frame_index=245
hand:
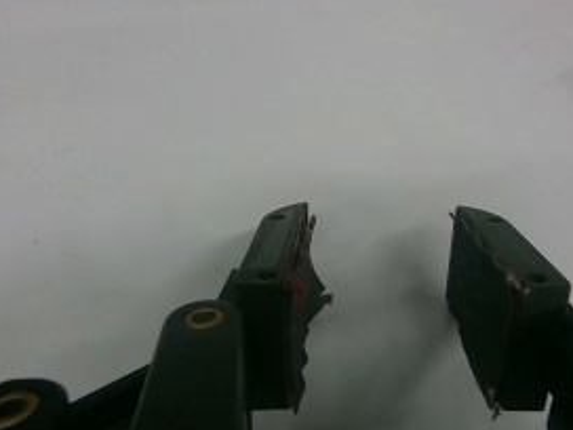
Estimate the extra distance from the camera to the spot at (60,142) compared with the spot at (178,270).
Approximately 2.3 cm.
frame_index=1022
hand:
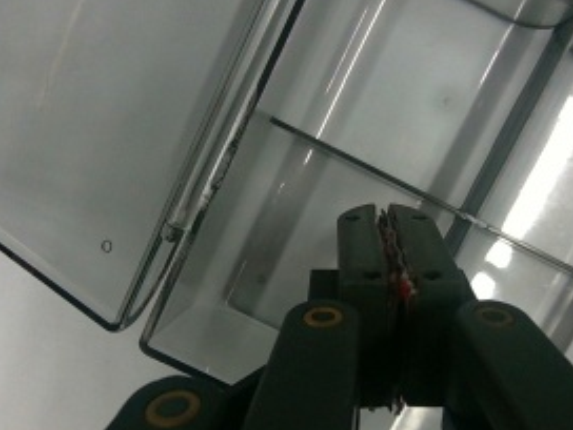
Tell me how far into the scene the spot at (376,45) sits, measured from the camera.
Approximately 13.7 cm.
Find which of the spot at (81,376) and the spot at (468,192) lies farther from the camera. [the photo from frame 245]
The spot at (468,192).
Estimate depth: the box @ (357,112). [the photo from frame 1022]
Approximately 14.0 cm.
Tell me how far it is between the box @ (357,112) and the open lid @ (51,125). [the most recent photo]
Approximately 9.7 cm.
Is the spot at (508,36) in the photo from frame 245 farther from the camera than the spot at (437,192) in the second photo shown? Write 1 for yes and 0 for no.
1
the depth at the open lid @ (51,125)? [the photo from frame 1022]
Approximately 15.6 cm.
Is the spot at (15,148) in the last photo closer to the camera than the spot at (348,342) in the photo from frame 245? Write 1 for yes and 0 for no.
0
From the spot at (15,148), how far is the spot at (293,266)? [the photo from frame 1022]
Approximately 9.7 cm.
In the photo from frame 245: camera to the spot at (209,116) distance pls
Approximately 14.1 cm.
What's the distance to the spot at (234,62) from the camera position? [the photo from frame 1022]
Approximately 14.5 cm.
